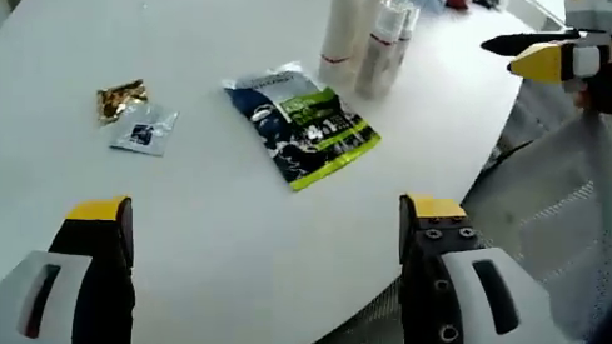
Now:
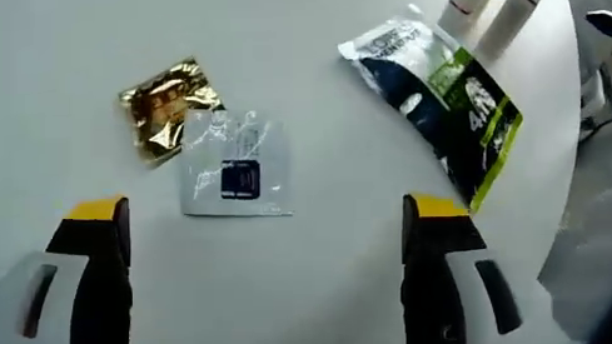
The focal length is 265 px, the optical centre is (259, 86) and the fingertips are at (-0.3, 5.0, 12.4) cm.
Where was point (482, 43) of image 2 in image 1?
[358, 87]
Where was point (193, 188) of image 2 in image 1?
[117, 136]
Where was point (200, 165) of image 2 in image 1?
[124, 126]
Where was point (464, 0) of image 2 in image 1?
[329, 50]
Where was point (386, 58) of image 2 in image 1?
[253, 89]
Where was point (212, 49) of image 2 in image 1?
[153, 75]
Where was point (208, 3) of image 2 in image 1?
[162, 52]
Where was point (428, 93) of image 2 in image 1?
[276, 110]
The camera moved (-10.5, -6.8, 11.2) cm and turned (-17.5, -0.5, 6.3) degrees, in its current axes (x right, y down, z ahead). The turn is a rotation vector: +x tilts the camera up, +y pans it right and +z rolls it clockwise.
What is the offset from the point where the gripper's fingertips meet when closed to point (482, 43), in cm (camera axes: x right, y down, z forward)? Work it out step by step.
Match in image 1: (358, 87)
Lens distortion: too large to triangulate
Depth ≈ 19.7 cm
Right of the camera ≈ 22.9 cm
Down from the camera ≈ -4.4 cm
From the fingertips = (right, down, depth) - fingertips = (22.9, -4.4, 19.7) - (-0.3, 5.0, 12.4) = (23.2, -9.4, 7.3) cm
Would the fingertips close on that exact spot? no
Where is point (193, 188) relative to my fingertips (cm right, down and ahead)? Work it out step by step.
Match in image 1: (117, 136)
Lens distortion: large, but it mostly cancels out here
With the camera's turn undone = (117, 136) rotated by (17.5, 0.5, -6.3) degrees = (124, 69)
Shift in y = 69 - 188 = -119 px
Pixels from centre = 69 - 86 = -17 px
Depth = (focal length · move down - pixels from centre · move ahead) / shift = (265 · (-6.8) - (-17) · 11.2) / (-119) = (-1802 - (-190.4)) / (-119) = -1611.6 / (-119) = 13.5 cm
Right of the camera ≈ -3.6 cm
Down from the camera ≈ 5.6 cm
From the fingertips = (right, down, depth) - fingertips = (-3.6, 5.6, 13.5) - (-0.3, 5.0, 12.4) = (-3.3, 0.6, 1.1) cm
Would the fingertips close on that exact spot? maybe
